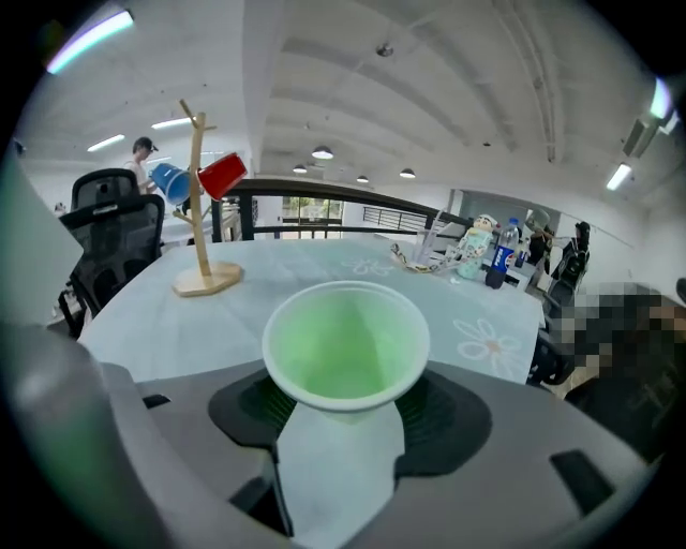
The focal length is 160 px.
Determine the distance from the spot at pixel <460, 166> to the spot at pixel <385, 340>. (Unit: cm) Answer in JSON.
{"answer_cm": 630.0}
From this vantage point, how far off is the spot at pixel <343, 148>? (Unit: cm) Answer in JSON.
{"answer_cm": 454.7}
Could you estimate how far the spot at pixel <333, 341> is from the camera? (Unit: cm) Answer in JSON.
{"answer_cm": 10.2}
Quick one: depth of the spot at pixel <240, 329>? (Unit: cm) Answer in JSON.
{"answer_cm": 19.6}
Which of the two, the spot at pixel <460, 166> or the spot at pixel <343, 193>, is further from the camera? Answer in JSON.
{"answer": "spot at pixel <460, 166>"}
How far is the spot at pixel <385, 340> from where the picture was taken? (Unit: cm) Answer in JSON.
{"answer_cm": 9.6}
